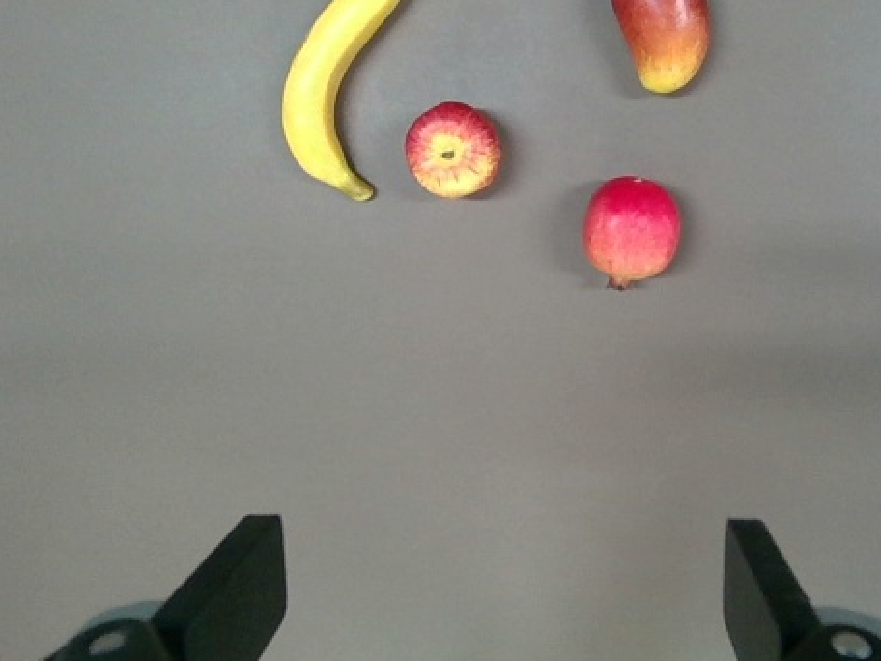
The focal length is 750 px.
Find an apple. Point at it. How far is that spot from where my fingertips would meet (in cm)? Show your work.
Where the fingertips would meet: pixel (504, 558), depth ~ 16.4 cm
Apple: pixel (453, 151), depth ~ 55.9 cm
Ahead = object depth - fingertip depth = 55.9 - 16.4 = 39.5 cm
Right of the fingertips ~ -6.3 cm
Down from the fingertips ~ -15.4 cm
Straight-line distance = sqrt(ahead**2 + right**2 + down**2) = sqrt(39.5**2 + (-6.3)**2 + (-15.4)**2) = 42.9 cm
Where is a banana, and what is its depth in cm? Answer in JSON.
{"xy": [339, 74], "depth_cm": 59.0}
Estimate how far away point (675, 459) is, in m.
0.647
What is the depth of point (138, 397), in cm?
68.0
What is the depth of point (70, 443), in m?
0.694
